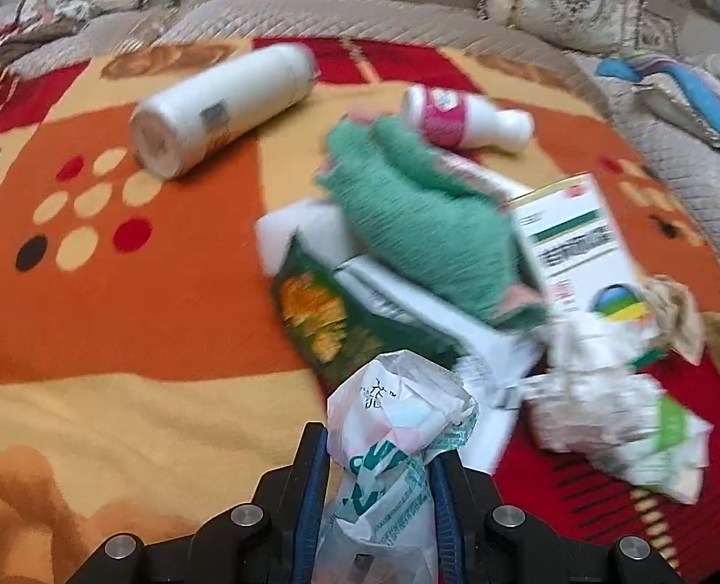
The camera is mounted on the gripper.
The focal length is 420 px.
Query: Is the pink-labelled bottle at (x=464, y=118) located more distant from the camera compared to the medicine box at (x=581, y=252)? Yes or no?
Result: Yes.
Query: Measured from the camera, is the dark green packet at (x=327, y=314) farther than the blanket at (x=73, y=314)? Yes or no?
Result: No.
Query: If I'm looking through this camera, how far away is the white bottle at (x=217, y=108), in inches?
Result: Its depth is about 10.6 in.
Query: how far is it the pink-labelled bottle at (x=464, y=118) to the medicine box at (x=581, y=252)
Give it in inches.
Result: 7.0 in or so.
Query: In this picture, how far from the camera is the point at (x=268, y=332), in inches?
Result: I'd estimate 8.2 in.
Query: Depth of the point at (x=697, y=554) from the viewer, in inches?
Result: Depth: 5.6 in.
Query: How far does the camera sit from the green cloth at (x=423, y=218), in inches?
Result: The depth is 7.1 in.
